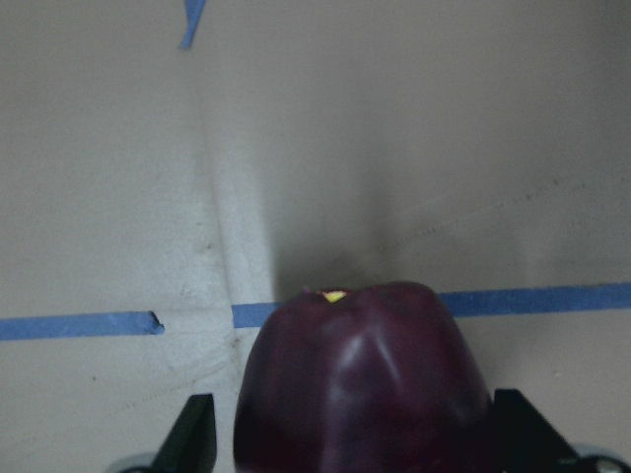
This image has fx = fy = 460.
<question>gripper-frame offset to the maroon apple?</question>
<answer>To get to the maroon apple: 1 millimetre to the right, 20 millimetres up and 27 millimetres back.</answer>
